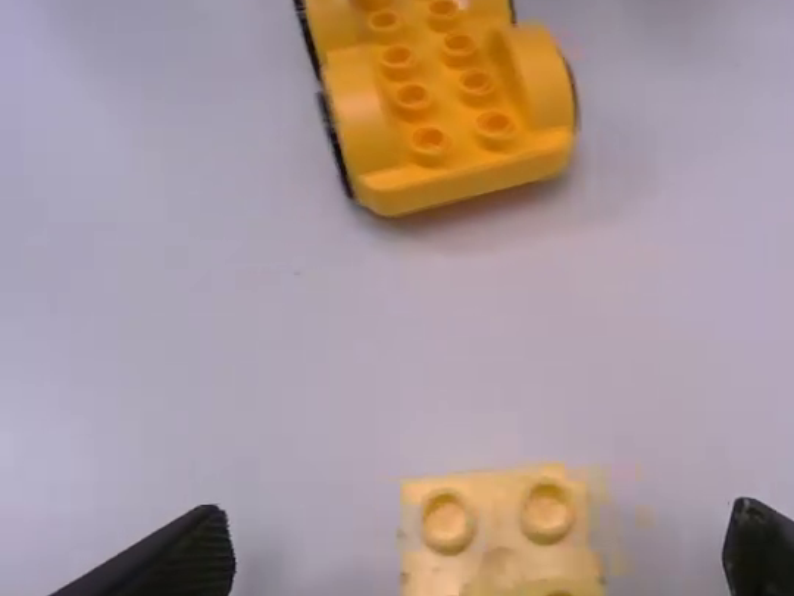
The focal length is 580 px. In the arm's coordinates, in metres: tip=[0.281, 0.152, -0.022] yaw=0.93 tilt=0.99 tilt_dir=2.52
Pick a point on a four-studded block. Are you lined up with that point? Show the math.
Four-studded block: at (502, 565)
Spot straight below the gripper: (476, 534)
Gap right in the image ≈ 0.004 m
Gap up in the image ≈ -0.005 m
Image right, in the arm's axes = (cos(yaw), sin(yaw)) = (cos(0.93), sin(0.93)) = (0.598, 0.802)
Image up, in the arm's axes = (-sin(yaw), cos(yaw)) = (-0.802, 0.598)
Move = gap right × image right + gap up × image up = 0.004 × (0.598, 0.802) + (-0.005) × (-0.802, 0.598) = (0.006, 0.000) m
Goal = tip + move = (0.281, 0.152) + (0.006, 0.000) = (0.287, 0.152) m
Distance to move = √(0.006² + 0.000²) = 0.006 m
Lined up (within 0.02 m)? 0.006 < 0.02, so yes
